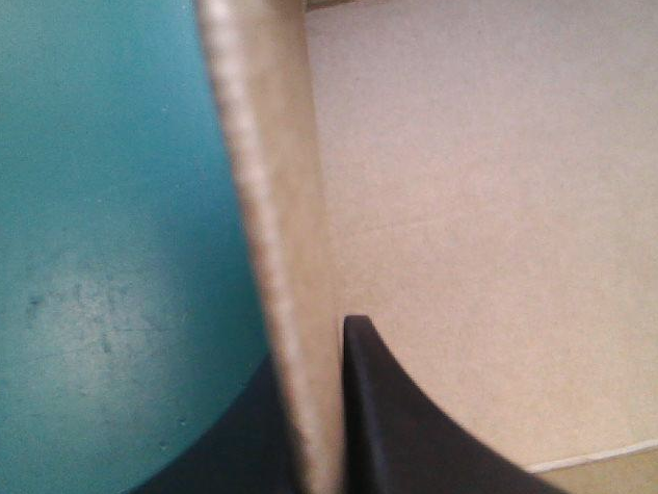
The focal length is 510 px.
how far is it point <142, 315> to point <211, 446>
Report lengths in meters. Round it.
0.15 m
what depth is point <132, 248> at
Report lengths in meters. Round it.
0.21 m
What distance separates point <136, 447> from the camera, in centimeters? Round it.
22 cm
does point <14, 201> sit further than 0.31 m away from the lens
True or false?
False
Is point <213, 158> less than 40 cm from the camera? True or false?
True
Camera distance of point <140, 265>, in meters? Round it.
0.21 m
